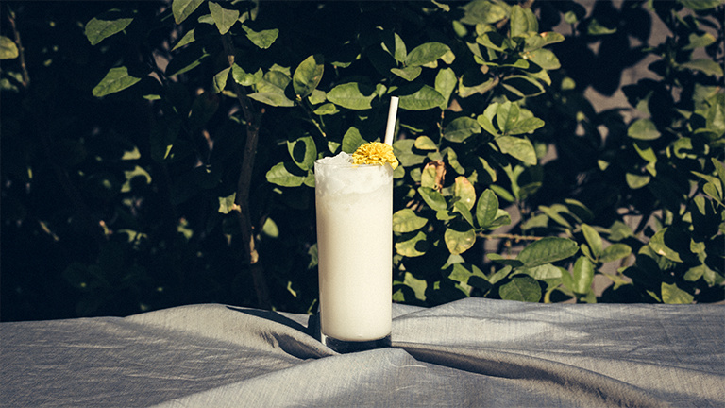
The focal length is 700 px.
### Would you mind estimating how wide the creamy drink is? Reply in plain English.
6.0 centimeters or so.

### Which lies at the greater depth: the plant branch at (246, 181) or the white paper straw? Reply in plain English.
The plant branch, by depth.

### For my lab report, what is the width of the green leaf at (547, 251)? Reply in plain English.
Around 2.6 centimeters, I'd say.

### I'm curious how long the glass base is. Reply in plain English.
around 5.5 centimeters

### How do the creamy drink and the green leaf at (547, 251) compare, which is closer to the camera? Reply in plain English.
The creamy drink is closest.

